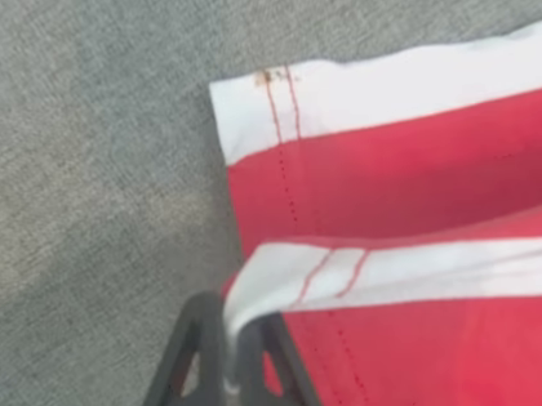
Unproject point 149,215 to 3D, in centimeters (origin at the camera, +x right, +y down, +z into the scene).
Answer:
(-3.0, 0.4, 15.8)

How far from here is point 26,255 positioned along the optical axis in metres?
0.153

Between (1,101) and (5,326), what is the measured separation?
5.5cm

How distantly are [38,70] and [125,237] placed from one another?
0.046m

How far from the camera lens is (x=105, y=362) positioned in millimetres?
157

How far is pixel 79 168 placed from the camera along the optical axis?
6.09 inches

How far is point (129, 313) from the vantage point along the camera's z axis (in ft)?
0.517

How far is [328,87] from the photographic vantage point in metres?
0.159

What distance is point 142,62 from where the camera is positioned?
0.157m

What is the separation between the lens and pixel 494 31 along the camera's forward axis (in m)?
0.171

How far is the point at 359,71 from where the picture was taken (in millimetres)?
161

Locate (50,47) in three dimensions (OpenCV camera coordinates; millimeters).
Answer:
(-53, -38, 153)

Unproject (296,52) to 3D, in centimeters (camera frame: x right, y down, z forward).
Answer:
(0.6, -3.8, 16.4)

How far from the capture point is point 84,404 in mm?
156
